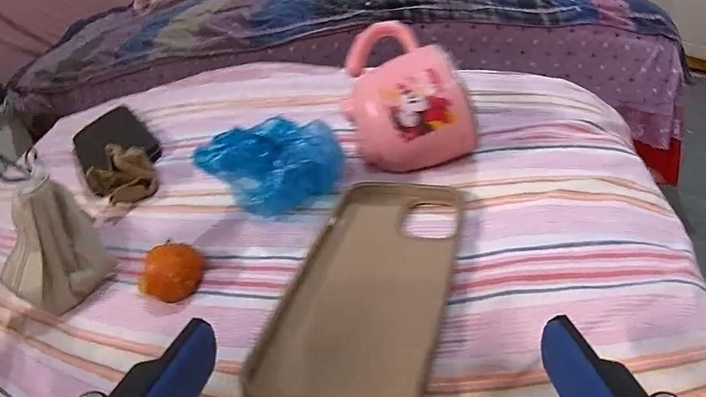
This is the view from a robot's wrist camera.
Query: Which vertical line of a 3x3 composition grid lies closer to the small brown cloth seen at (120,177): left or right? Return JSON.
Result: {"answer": "left"}
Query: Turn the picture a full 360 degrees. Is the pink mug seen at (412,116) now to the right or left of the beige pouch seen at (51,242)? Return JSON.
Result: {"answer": "right"}
